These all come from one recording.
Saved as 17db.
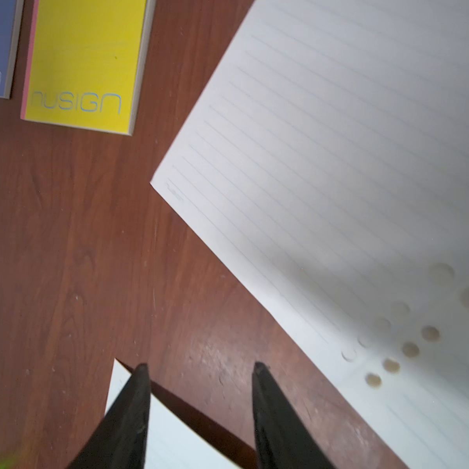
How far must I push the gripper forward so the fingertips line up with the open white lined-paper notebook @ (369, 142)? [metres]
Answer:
That'd be 0.057 metres.
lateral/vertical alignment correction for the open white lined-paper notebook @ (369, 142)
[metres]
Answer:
0.070 metres right and 0.069 metres up.
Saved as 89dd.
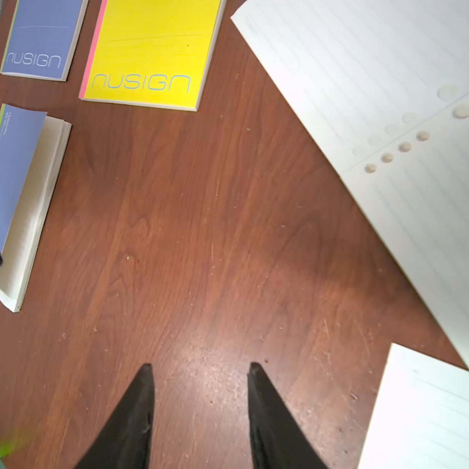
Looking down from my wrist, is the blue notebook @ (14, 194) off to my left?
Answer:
yes
